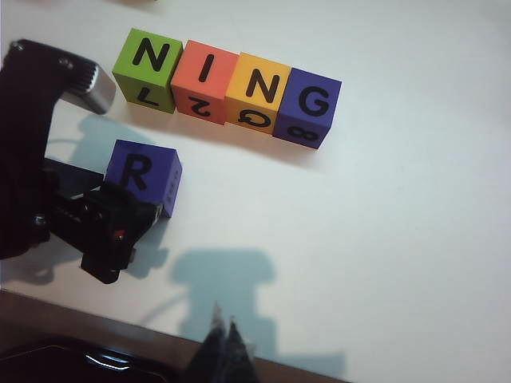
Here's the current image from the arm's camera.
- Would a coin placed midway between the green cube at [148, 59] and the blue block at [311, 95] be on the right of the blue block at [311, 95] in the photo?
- No.
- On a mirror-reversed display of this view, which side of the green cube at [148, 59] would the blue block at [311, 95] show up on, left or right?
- Left.
